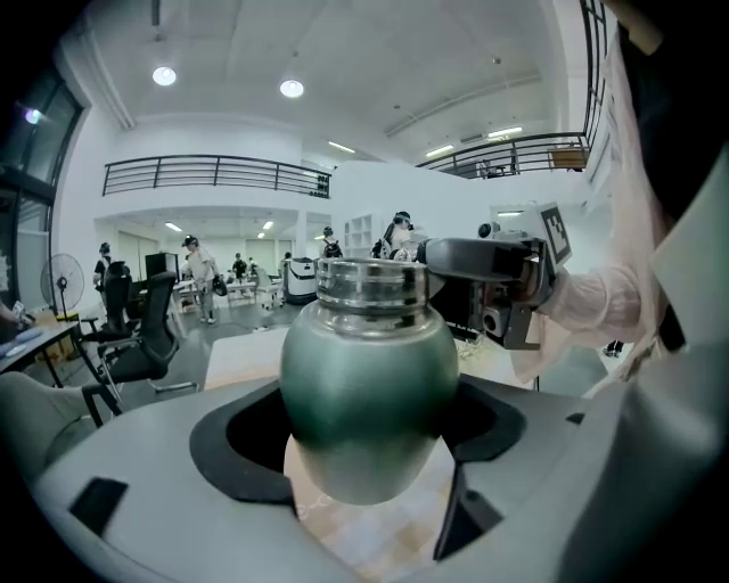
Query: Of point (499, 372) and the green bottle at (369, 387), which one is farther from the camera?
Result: Probably point (499, 372).
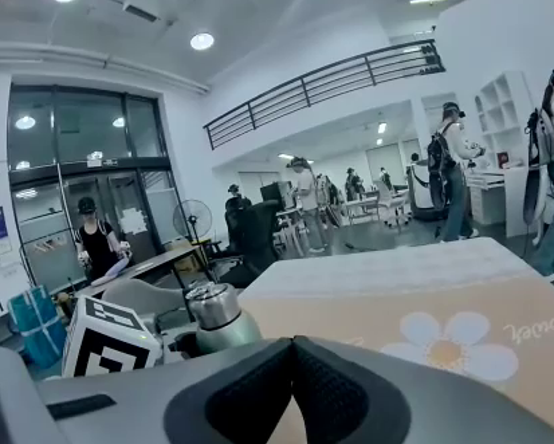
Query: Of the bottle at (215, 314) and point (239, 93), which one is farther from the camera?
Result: Probably point (239, 93).
